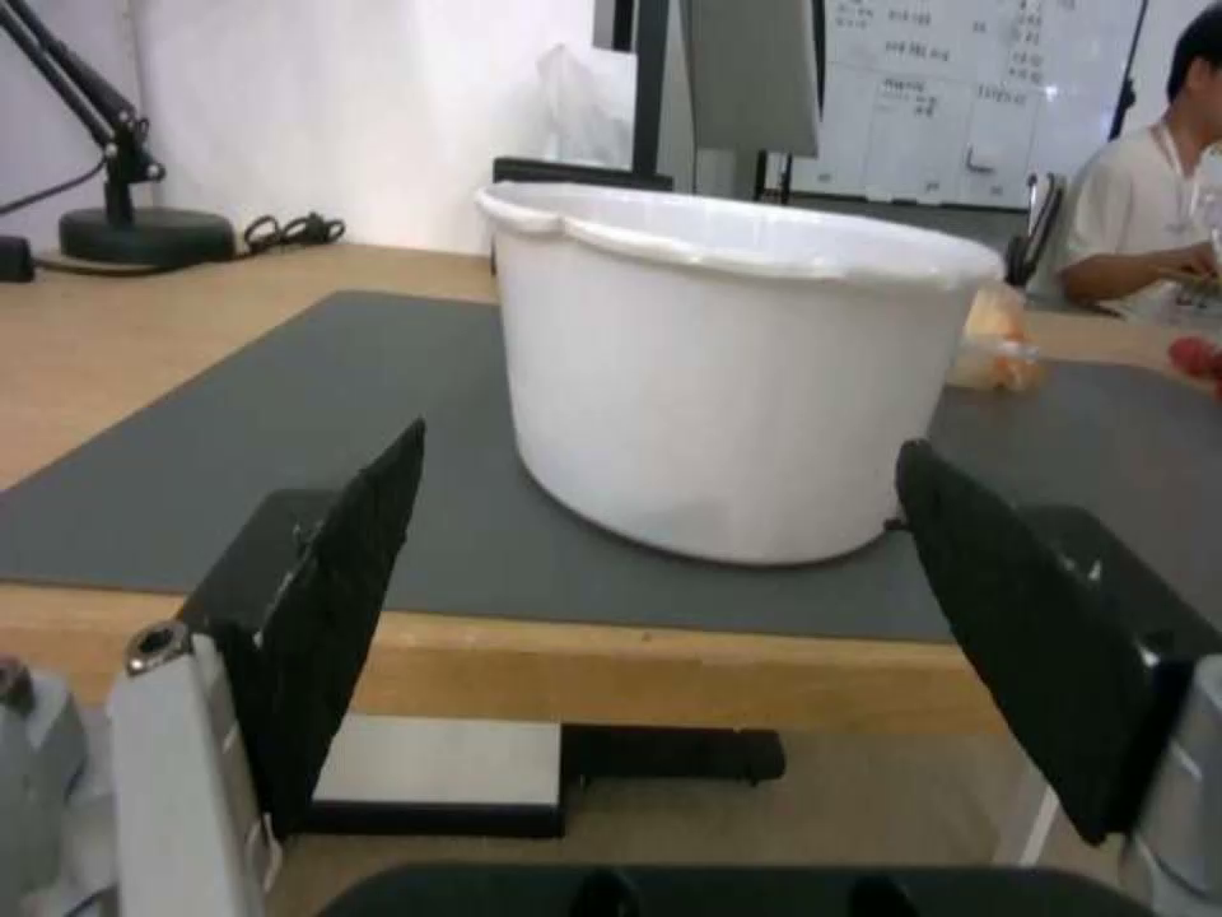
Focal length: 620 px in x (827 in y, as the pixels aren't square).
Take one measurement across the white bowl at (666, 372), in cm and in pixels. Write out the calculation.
True size: about 17.2 cm
Edges: (506, 353), (935, 406)
Apparent size = sqrt((935 - 506)^2 + (406 - 353)^2) = 432 px
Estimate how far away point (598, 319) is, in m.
0.214
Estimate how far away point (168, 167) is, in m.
0.755
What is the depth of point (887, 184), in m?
2.745
